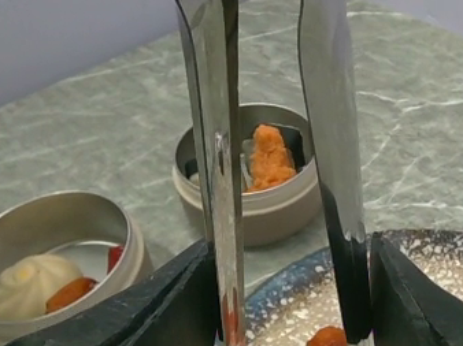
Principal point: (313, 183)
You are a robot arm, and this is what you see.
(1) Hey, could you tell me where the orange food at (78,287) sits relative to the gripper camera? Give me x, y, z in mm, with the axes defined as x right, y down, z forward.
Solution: (-144, 65, 330)
